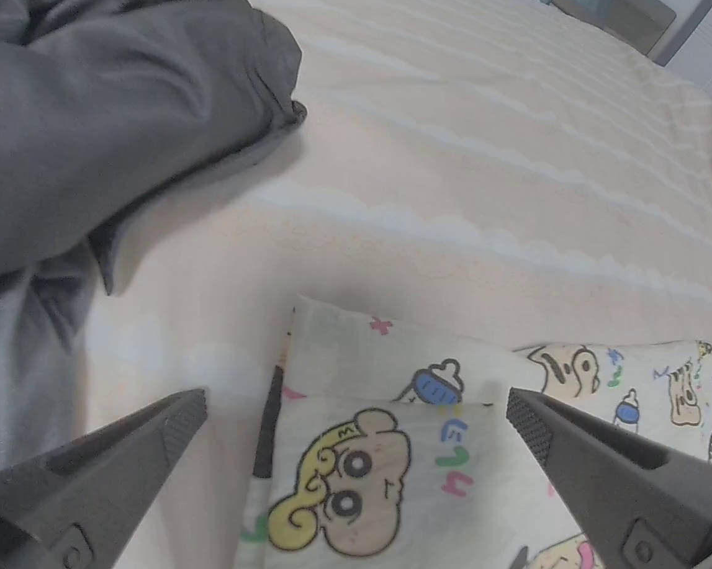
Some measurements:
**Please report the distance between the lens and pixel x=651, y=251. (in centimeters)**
19.6 centimeters

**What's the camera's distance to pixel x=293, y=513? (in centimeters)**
8.4 centimeters

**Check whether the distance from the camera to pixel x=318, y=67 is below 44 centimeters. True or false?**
true

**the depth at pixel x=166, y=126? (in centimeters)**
7.1 centimeters

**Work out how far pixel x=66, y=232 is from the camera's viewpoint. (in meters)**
0.066 meters

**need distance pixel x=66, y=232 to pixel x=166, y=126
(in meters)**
0.039 meters

